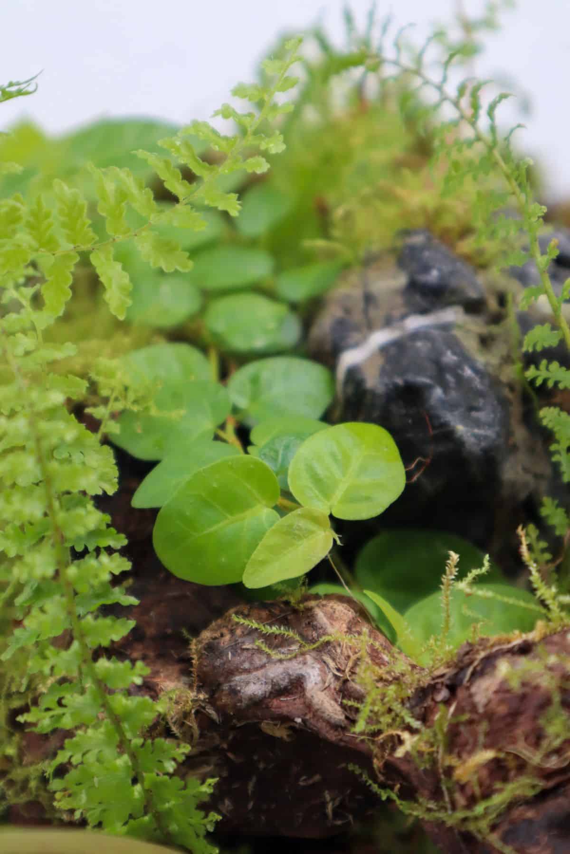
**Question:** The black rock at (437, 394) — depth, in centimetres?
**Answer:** Approx. 19.1 centimetres.

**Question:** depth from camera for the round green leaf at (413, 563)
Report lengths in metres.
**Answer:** Approx. 0.196 metres.

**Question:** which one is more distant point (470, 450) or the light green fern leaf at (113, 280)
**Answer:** Point (470, 450).

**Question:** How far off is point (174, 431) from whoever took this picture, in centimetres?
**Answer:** Approx. 19.3 centimetres.

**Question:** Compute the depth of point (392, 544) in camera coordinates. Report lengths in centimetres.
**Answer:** Approx. 19.7 centimetres.

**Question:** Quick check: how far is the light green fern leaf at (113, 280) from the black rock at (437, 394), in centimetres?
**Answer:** Approx. 7.1 centimetres.

